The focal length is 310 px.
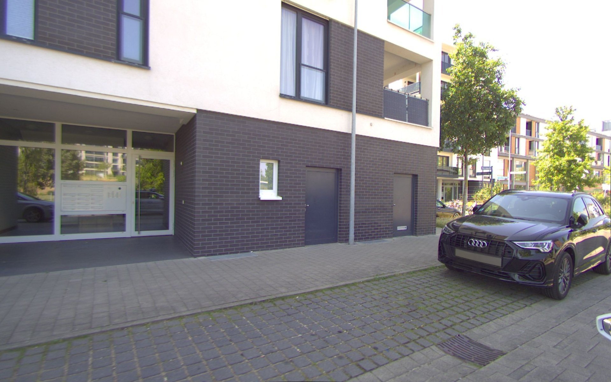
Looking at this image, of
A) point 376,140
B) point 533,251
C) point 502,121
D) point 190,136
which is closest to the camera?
point 533,251

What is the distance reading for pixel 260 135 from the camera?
7289 mm

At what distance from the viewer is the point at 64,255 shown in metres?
8.15

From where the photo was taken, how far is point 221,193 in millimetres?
6821

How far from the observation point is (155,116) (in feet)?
24.9

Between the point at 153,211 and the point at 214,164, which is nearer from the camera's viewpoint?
the point at 214,164

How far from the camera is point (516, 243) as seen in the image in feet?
15.1

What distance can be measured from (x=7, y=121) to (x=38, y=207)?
4.99 meters

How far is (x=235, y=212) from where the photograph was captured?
700 centimetres

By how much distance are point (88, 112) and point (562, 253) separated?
9.86m

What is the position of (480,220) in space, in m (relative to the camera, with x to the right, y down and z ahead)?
(2.82, 0.42, 5.11)

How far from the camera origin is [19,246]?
6.89 m

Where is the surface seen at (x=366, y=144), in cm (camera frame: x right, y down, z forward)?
(172, -138, 924)

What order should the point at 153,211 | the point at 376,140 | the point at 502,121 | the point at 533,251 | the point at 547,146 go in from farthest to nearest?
the point at 547,146 → the point at 502,121 → the point at 153,211 → the point at 376,140 → the point at 533,251

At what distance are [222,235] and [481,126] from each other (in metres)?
12.6

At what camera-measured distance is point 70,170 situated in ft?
37.3

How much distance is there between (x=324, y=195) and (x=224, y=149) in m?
3.03

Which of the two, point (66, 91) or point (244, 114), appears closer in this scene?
point (66, 91)

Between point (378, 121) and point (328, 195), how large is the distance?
277 cm

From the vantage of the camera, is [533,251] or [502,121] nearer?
[533,251]

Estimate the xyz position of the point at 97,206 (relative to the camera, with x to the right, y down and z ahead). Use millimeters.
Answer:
(-5740, 356, 8563)

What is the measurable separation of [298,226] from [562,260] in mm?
5243

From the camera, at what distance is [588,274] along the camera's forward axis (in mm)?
5991
